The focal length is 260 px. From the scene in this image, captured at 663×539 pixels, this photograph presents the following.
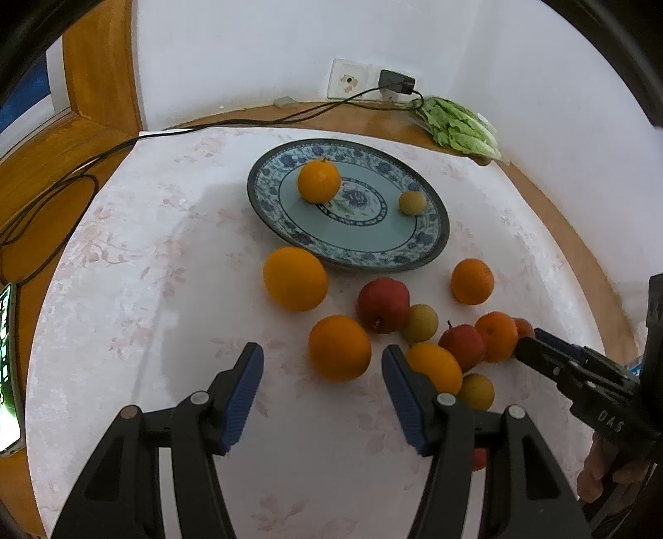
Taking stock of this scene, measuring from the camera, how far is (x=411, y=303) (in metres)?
0.167

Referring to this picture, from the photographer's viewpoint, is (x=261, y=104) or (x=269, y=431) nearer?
(x=269, y=431)

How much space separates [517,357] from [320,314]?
14.3 centimetres

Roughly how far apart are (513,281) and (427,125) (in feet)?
1.052

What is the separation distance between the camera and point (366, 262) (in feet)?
0.540

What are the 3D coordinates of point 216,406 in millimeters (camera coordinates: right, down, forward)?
(-34, 40, 71)

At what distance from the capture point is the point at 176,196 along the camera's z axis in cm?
18.7

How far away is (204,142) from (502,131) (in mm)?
676

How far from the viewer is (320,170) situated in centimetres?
17.5

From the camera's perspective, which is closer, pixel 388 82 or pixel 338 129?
pixel 338 129

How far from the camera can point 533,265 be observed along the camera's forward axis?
0.222m

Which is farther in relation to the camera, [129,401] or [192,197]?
[192,197]

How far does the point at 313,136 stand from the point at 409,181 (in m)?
0.144

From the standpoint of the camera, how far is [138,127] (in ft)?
0.773

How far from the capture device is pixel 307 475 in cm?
10.0

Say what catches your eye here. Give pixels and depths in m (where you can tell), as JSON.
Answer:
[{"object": "small yellow fruit", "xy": [412, 202], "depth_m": 0.199}, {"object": "blue patterned plate", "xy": [431, 249], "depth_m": 0.179}, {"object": "charger", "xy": [396, 81], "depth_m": 0.360}, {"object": "cable", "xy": [104, 154]}, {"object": "phone", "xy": [8, 365]}]

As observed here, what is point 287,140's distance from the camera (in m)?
0.276

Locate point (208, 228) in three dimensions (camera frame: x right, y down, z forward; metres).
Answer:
(-0.083, -0.041, 0.173)
